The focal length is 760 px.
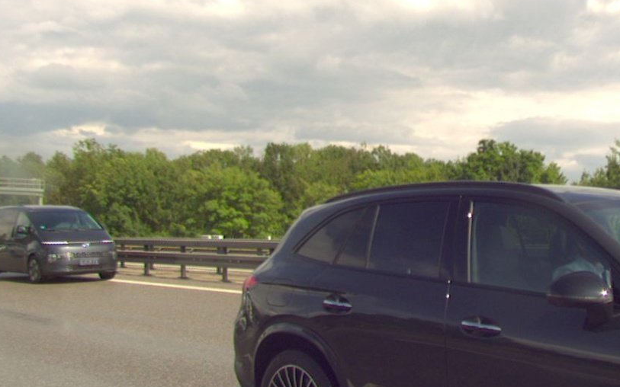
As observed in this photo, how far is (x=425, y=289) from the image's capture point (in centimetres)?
383

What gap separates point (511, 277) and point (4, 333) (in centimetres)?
863

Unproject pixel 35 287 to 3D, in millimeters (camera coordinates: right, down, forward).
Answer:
(-6479, 2240, 19647)

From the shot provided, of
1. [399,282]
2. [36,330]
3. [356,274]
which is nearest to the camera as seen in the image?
[399,282]

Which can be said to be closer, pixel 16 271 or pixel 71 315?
pixel 71 315

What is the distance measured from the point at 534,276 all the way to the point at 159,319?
8.72 m

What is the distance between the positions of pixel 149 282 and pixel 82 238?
6.59 ft

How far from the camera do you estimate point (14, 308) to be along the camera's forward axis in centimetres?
1474

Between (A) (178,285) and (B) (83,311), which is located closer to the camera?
(B) (83,311)

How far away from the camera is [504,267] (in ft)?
14.8

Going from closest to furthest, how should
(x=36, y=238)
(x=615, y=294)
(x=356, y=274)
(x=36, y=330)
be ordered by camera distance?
1. (x=356, y=274)
2. (x=615, y=294)
3. (x=36, y=330)
4. (x=36, y=238)

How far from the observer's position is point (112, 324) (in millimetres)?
11659

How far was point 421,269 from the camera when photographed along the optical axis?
12.9ft

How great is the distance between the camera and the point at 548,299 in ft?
14.4

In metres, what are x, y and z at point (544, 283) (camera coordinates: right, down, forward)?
(1.42, 0.53, 4.42)

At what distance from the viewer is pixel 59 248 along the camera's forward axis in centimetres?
2020

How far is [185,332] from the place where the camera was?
10578mm

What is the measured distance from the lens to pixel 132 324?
38.4 feet

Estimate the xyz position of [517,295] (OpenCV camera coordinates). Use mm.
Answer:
(1237, 587, 4378)

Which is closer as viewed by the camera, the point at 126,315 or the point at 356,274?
the point at 356,274

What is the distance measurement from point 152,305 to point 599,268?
12.3m

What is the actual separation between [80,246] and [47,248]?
2.49ft

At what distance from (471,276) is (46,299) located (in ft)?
44.2
